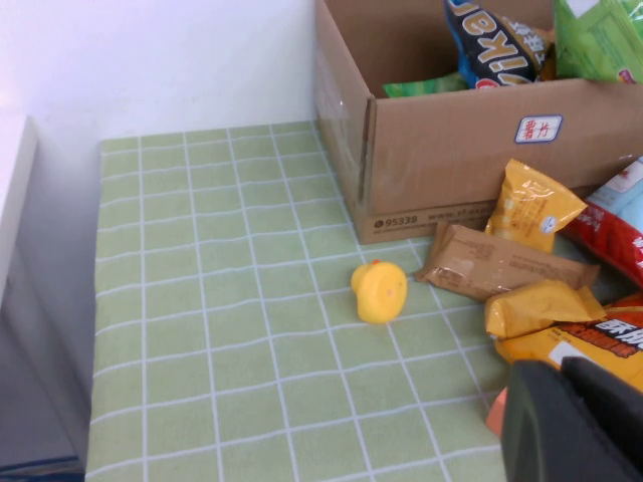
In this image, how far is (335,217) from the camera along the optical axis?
1.919ft

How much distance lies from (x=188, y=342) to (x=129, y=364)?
0.151 feet

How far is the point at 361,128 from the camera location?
48.3cm

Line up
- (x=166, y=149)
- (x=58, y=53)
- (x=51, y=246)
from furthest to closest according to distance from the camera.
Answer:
(x=51, y=246)
(x=166, y=149)
(x=58, y=53)

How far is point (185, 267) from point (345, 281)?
0.141 meters

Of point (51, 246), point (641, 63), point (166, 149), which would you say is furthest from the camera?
point (51, 246)

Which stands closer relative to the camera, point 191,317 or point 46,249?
point 191,317

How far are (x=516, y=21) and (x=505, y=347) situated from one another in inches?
15.08

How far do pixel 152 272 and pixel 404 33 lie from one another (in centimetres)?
36.1

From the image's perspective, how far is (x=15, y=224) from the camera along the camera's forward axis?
556 mm

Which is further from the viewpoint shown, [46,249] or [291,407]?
[46,249]

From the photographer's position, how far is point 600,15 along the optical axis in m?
0.466

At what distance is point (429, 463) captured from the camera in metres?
0.406

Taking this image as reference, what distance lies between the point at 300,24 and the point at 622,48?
12.16 inches

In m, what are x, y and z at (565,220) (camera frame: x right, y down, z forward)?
(0.203, -0.023, 0.502)

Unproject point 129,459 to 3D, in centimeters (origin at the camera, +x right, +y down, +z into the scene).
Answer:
(-12.6, 14.1, 40.8)

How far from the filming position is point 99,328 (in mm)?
488

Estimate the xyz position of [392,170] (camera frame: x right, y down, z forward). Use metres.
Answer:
(0.060, -0.064, 0.492)

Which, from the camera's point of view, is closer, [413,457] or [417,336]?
[413,457]

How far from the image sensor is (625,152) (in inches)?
20.97

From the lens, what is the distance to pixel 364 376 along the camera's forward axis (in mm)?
455

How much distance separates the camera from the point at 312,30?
2.081 ft

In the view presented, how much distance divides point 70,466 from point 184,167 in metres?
0.656
